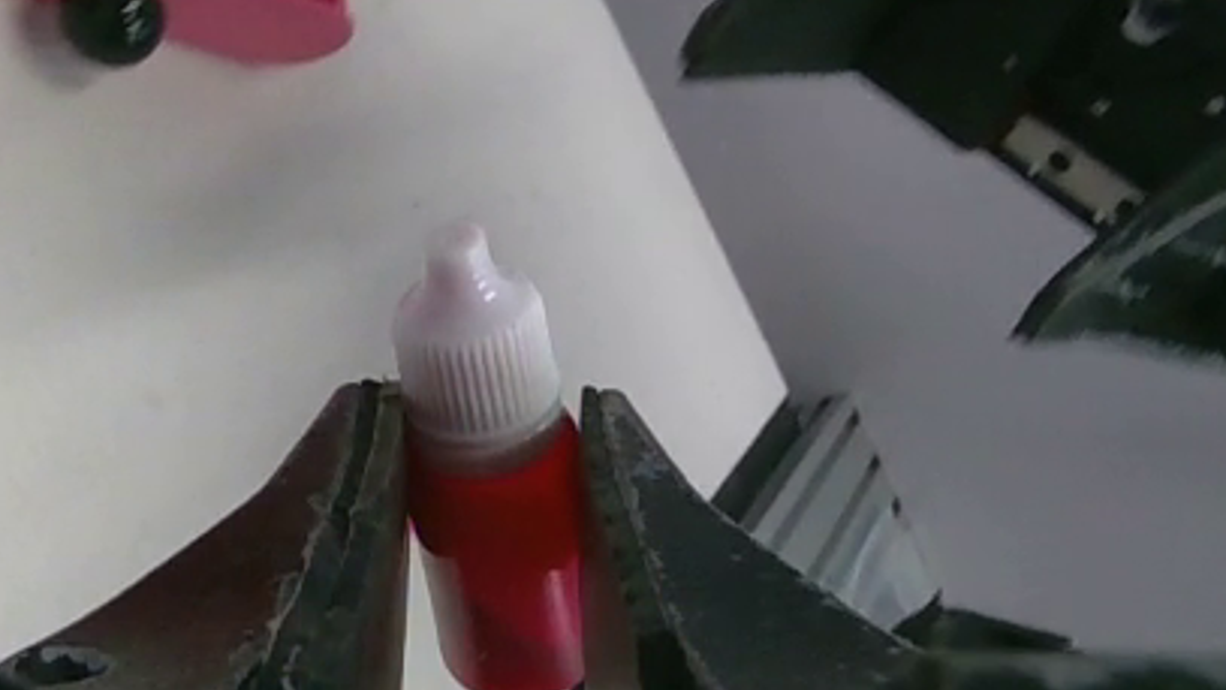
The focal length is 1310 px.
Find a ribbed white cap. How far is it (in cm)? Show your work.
Position in the image: (480, 378)
Edges: (447, 230), (497, 454)
Size in the image = sqrt((497 - 447)^2 + (454 - 230)^2) = 230 px
Physical size: about 2.3 cm
Distance from the camera = focal length * physical size / size in the image = 1310 * 2.3 / 230 = 13.1 cm
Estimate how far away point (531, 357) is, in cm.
13.0
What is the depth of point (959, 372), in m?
0.737
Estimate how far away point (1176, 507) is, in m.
0.707
